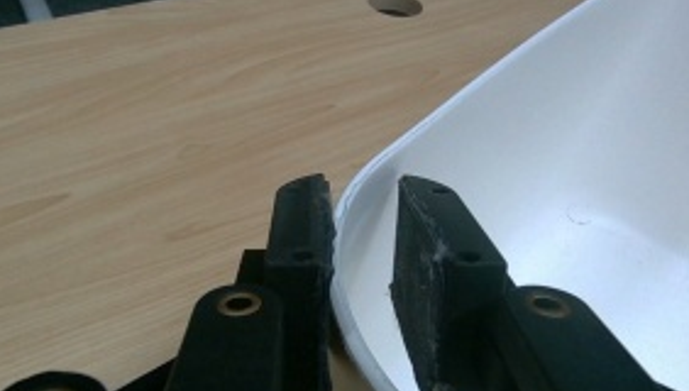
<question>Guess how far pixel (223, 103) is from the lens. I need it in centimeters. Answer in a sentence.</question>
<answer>The camera sees pixel (223, 103) at a depth of 35.1 centimeters.</answer>
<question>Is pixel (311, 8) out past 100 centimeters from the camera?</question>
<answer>Nope</answer>
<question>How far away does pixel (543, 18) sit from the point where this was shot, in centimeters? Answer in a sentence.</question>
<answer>Pixel (543, 18) has a depth from the camera of 50.2 centimeters.</answer>
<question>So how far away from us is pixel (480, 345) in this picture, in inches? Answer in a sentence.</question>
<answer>Along the camera's viewing axis, pixel (480, 345) is 3.1 inches out.</answer>
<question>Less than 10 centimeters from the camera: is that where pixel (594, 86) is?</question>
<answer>Nope</answer>
